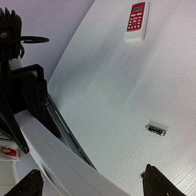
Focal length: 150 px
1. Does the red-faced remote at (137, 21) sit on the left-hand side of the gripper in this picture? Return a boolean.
false
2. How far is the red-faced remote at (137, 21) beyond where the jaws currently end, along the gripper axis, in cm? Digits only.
31.8
